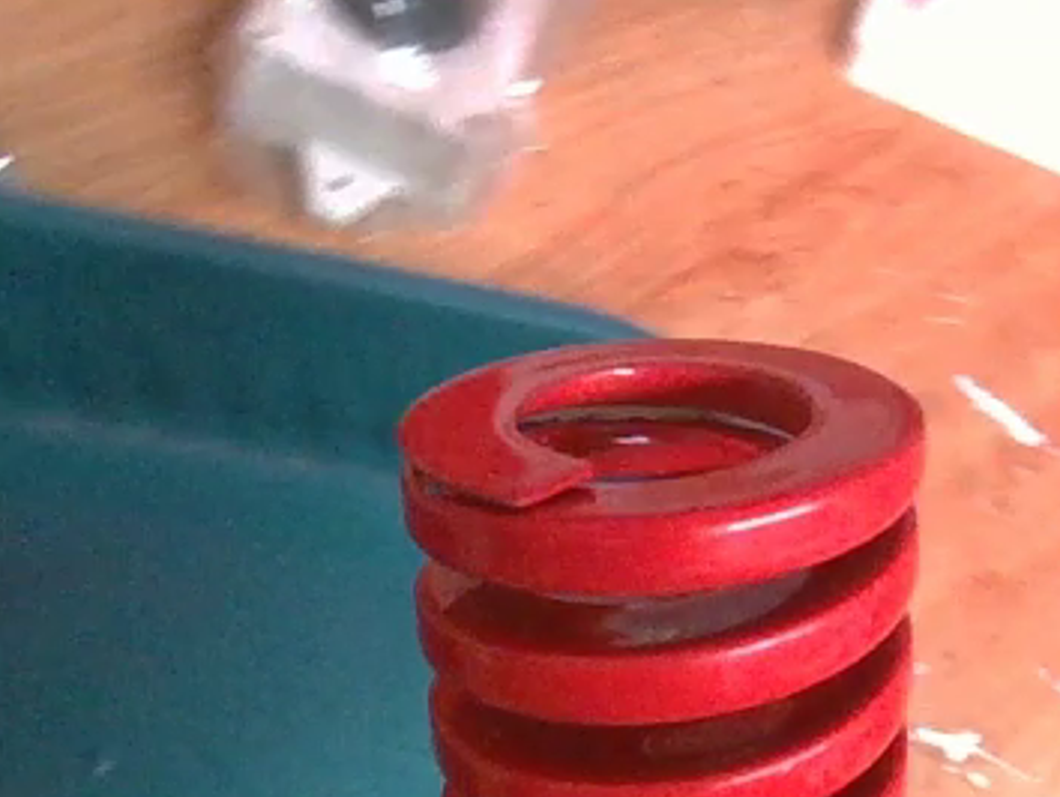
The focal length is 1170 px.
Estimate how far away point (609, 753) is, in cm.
6.1
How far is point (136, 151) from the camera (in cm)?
27.6
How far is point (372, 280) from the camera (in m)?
0.205
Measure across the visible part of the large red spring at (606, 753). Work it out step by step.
Real span ≈ 2.7 cm
Edge pixels: (438, 753), (902, 753)
Span in the image = 902 - 438 = 464 px
